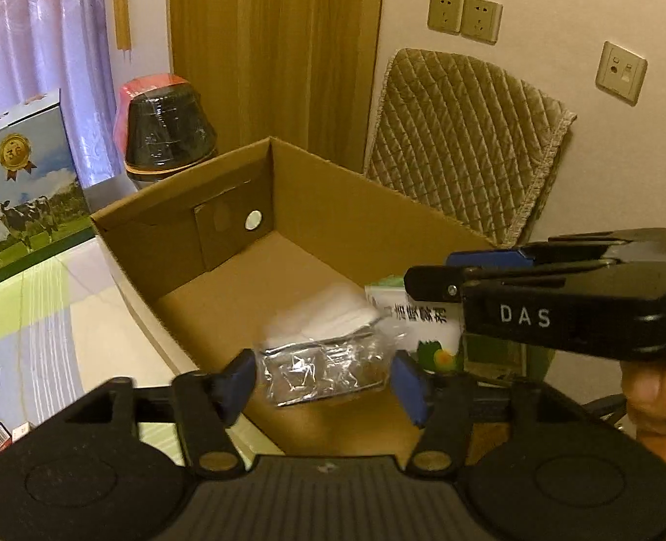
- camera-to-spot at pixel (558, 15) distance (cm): 43.0
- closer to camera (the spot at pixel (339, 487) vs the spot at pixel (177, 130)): spot at pixel (339, 487)
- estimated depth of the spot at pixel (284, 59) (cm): 64.4
